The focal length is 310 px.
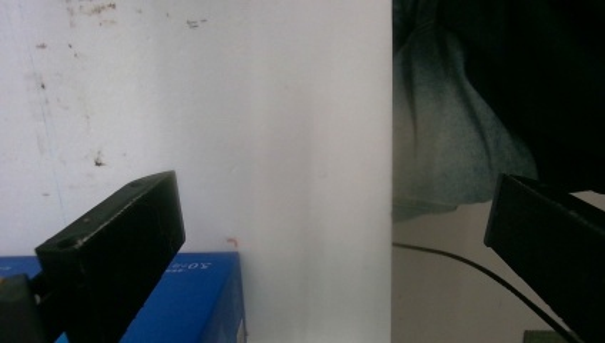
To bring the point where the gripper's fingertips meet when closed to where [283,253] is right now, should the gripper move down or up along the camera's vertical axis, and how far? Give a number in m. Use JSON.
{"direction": "down", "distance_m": 0.068}

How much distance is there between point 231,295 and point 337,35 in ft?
0.75

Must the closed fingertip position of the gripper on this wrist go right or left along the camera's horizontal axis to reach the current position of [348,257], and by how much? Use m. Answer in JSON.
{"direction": "right", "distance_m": 0.033}

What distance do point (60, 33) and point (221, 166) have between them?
6.61 inches

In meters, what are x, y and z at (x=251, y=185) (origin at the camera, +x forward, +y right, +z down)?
(0.274, -0.045, 0.012)

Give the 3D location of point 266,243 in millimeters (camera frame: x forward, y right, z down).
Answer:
(283, -34, 65)

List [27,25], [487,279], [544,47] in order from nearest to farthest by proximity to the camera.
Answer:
1. [27,25]
2. [544,47]
3. [487,279]

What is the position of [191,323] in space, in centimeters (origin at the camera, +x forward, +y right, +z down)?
(18.7, -6.7, 9.2)

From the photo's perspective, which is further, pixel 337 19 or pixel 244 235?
pixel 244 235

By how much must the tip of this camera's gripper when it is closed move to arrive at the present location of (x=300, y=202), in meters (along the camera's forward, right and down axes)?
(0.163, -0.012, 0.020)

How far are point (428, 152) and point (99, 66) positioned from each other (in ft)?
1.11

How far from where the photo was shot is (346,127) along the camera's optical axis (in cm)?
26.5

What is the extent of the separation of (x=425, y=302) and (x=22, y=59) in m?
1.12

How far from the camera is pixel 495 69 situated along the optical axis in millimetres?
319

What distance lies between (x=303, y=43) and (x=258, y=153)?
98 mm

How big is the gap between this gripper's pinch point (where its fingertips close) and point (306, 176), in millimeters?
159

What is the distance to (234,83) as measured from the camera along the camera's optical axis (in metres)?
0.26

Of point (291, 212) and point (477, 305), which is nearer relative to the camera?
point (291, 212)

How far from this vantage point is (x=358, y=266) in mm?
288

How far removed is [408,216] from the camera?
1.302 ft

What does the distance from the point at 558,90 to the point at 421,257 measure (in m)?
0.80

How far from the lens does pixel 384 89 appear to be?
25.9cm

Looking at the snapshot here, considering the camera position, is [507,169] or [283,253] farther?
[507,169]

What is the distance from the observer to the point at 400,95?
375 millimetres

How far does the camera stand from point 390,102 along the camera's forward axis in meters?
0.26

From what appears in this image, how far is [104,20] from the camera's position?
0.818 feet

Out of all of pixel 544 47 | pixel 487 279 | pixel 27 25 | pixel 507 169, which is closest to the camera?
pixel 27 25
